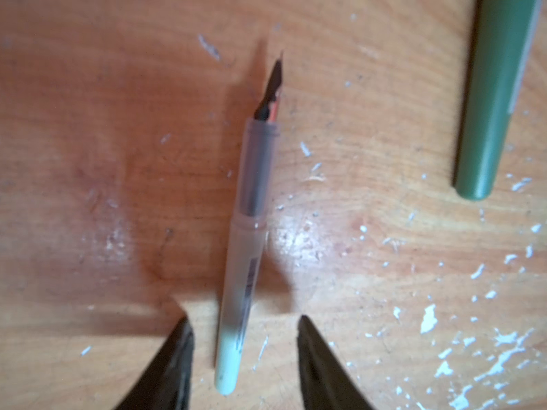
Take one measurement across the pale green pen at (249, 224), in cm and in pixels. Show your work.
True size ≈ 1.2 cm
Edges: (230, 222), (266, 227)
Size in pixels = √((266 − 230)² + (227 − 222)²) = 36 px
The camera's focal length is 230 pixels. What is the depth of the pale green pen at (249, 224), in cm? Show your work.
Distance from the camera = focal length × true size / size in pixels = 230 × 1.2 / 36 = 7.7 cm
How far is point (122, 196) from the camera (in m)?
0.071
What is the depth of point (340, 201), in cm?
8.6
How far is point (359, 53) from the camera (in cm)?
6.8
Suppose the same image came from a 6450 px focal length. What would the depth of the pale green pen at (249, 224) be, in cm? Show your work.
Distance from the camera = focal length × true size / size in pixels = 6450 × 1.2 / 36 = 215.0 cm
